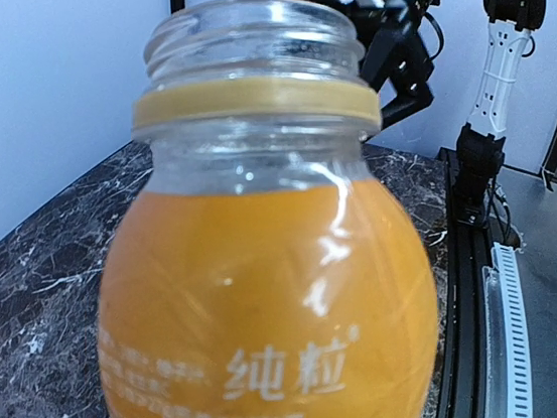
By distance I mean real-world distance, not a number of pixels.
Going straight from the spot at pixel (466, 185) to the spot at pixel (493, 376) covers 36.1 centimetres.
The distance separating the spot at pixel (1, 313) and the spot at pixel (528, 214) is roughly 93.2 centimetres.
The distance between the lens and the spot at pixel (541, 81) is 59.9 centimetres.
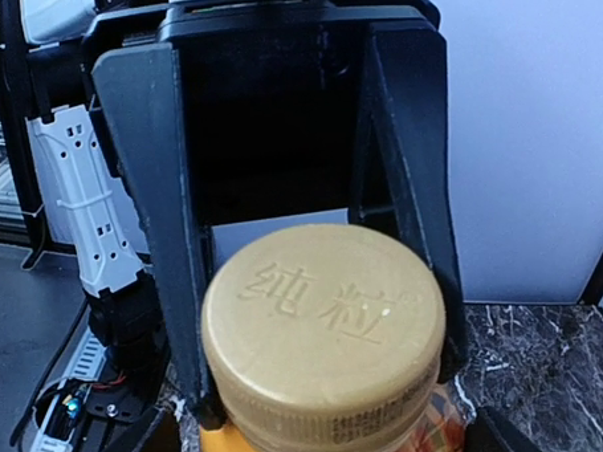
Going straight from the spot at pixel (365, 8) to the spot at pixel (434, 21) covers 2.4 centimetres.
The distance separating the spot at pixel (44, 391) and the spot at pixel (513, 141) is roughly 71.8 centimetres.
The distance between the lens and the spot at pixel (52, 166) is 40.8 centimetres.
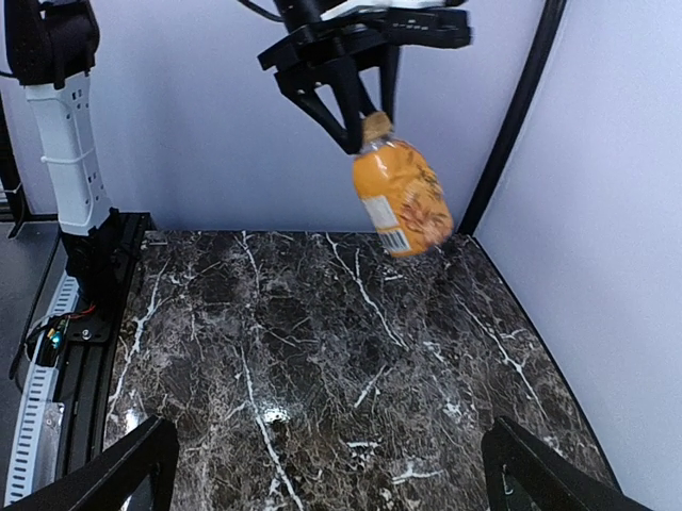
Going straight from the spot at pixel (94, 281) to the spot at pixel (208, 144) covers 30.5 centimetres.
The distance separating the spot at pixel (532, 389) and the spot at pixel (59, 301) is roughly 77.0 centimetres.
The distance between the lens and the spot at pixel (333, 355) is 50.7 centimetres.
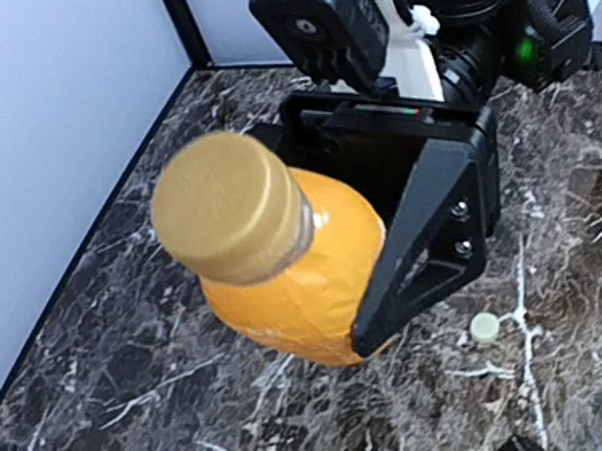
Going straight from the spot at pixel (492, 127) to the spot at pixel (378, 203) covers 6.2 centimetres.
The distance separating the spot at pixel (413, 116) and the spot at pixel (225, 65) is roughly 90.8 centimetres.
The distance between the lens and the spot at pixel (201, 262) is 14.7 centimetres.
